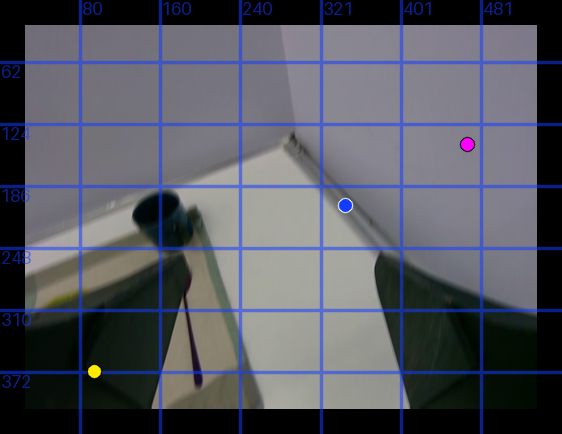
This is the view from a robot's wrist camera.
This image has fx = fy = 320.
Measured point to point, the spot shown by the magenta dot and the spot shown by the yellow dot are 15.0 inches apart.
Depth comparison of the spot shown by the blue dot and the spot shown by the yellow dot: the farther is the spot shown by the blue dot.
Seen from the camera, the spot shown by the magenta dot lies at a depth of 13.3 inches.
